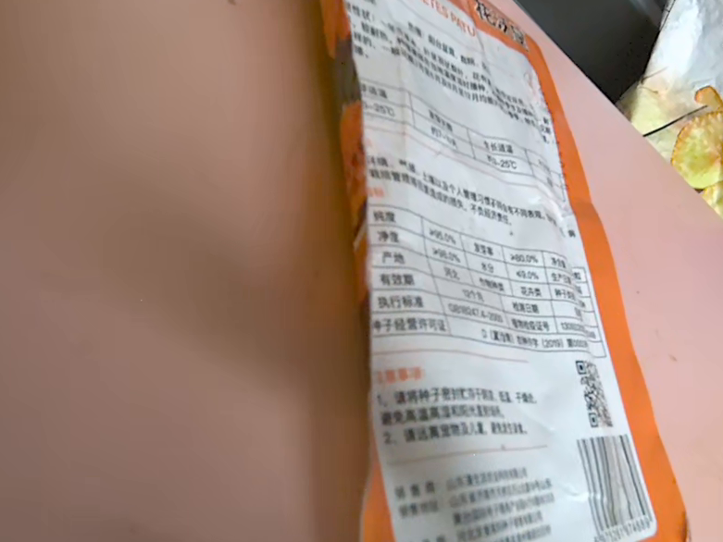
the surface at column 395, row 138 distance from lens	13.5 centimetres.
camera-to-surface at column 440, row 3 distance	16.9 centimetres.
depth to the surface at column 704, row 33	29.9 centimetres.
lens-to-surface at column 90, row 2 distance	10.7 centimetres.
